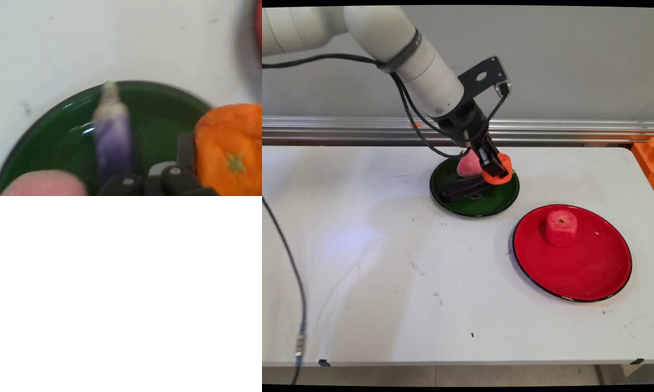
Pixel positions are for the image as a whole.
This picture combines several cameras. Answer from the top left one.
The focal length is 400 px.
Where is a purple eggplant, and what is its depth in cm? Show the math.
Pixel: (113, 136)
Opposite edges: (94, 133), (130, 129)
Apparent size = √((130 - 94)² + (133 - 129)²) = 36 px
True size ≈ 3.0 cm
Distance from the camera = focal length · true size / apparent size = 400 · 3.0 / 36 = 33.3 cm
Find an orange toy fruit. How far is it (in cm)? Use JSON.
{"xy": [245, 158], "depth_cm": 16.0}
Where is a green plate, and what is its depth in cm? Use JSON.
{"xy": [161, 107], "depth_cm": 35.0}
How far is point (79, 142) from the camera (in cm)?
35.2
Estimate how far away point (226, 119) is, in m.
0.174
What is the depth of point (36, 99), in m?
0.371
